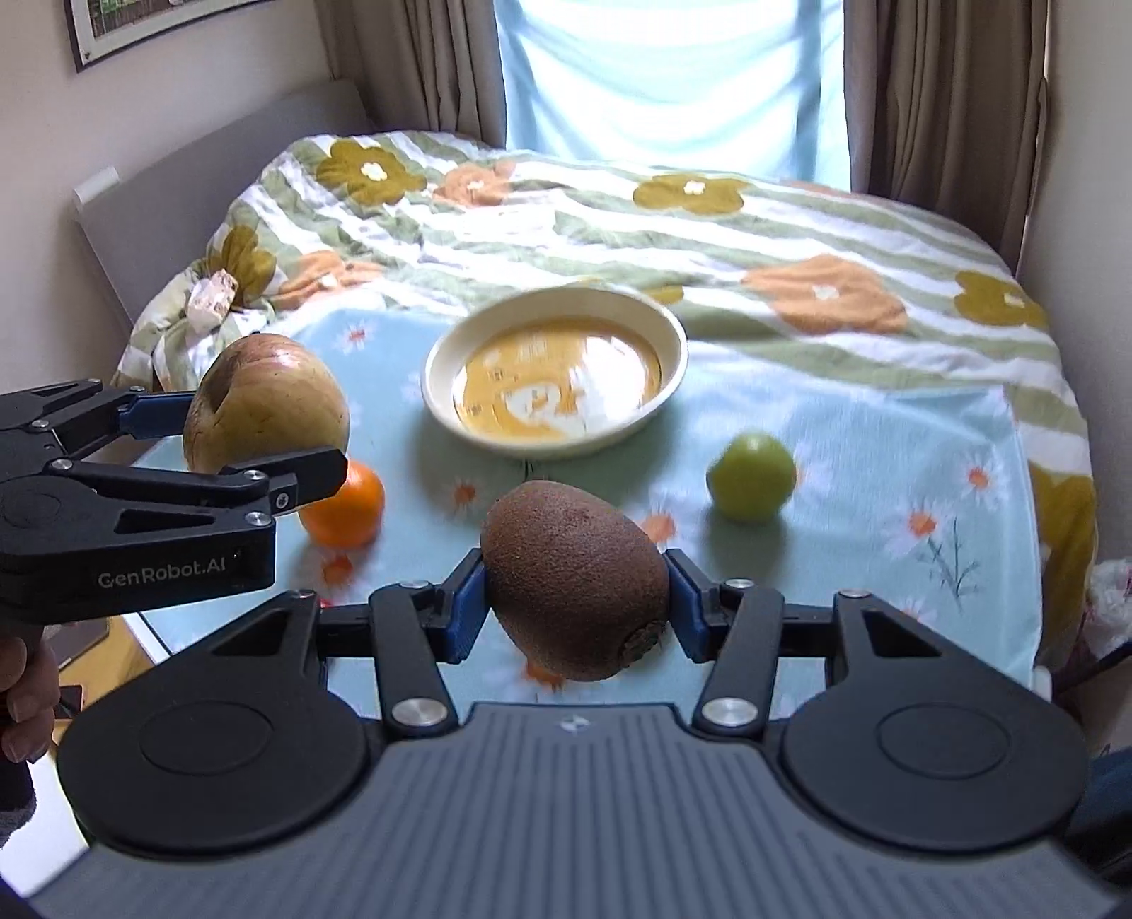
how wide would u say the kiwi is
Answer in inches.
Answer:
1.6
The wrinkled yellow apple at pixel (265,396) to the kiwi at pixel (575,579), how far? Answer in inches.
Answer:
4.7
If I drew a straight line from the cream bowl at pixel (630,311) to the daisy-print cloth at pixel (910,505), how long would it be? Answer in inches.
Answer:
10.6
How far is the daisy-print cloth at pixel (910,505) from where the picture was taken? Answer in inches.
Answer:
11.5
